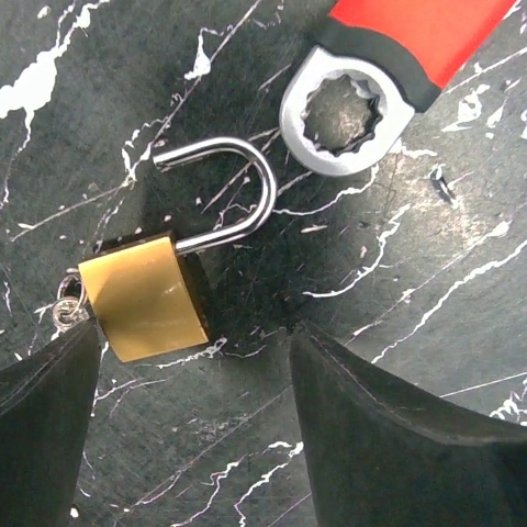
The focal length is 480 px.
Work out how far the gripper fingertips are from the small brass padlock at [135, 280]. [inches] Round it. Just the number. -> 1
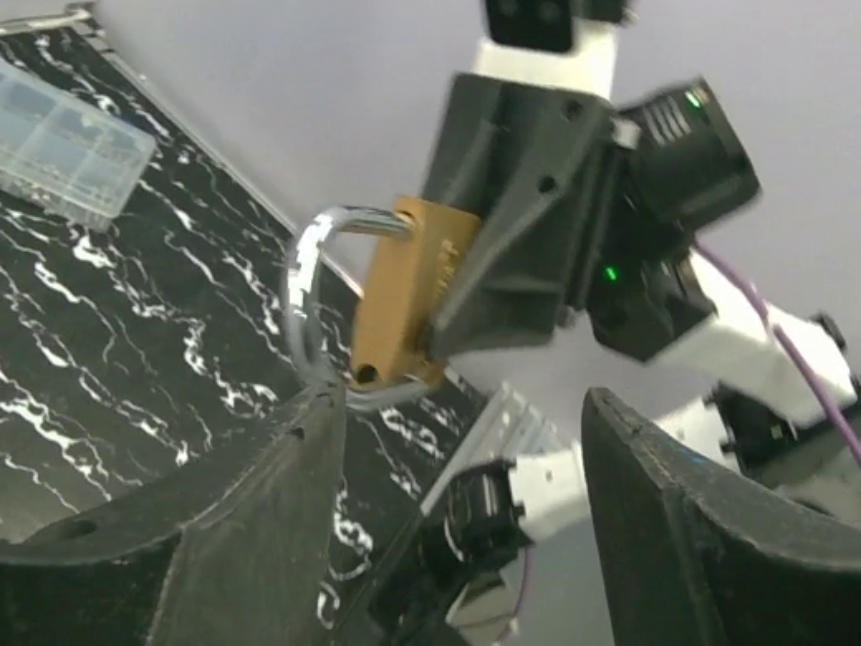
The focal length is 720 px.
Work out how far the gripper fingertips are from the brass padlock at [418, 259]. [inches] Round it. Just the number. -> 3
